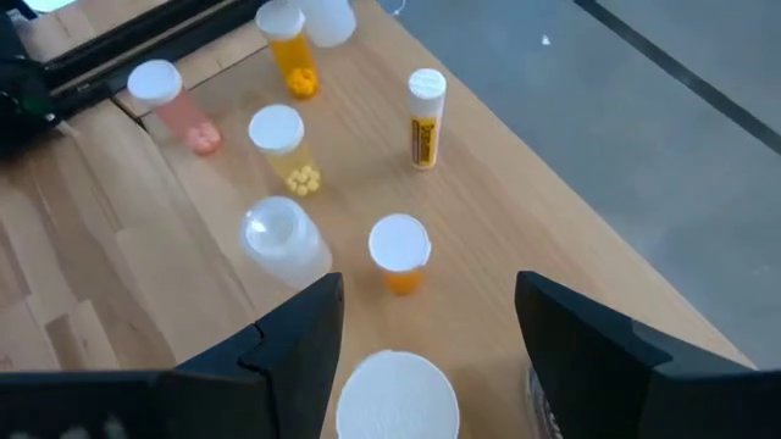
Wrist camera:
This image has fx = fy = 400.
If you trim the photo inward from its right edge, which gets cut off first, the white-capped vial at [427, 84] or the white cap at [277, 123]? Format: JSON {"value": "the white-capped vial"}
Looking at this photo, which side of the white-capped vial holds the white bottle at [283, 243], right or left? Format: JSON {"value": "left"}
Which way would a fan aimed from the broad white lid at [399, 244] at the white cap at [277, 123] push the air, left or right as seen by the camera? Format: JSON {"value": "left"}
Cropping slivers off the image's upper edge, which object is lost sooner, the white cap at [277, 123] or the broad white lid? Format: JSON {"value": "the white cap"}
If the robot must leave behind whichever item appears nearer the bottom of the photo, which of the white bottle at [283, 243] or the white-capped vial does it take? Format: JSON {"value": "the white-capped vial"}
